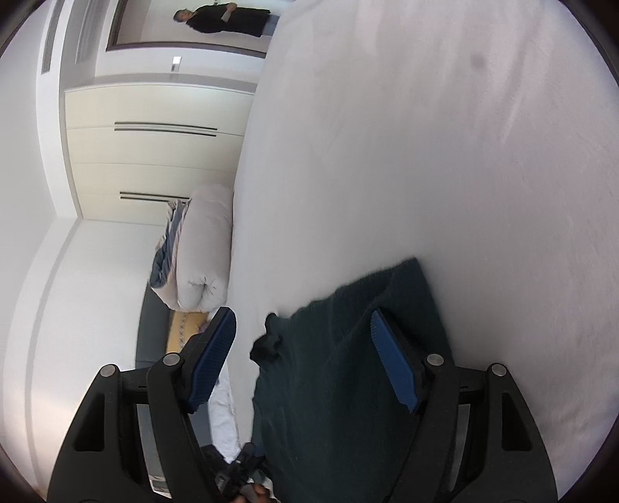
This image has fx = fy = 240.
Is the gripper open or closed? The gripper is open.
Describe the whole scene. A gripper with blue pads is held over a dark green garment lying on a white sheet. The view is turned sideways, with folded bedding, pale cabinets and white walls in the background. A person in dark clothing appears in a framed area near the top.
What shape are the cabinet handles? The cabinet handles are long, thin and straight.
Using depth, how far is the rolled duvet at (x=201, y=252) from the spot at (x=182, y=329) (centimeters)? Around 68 cm.
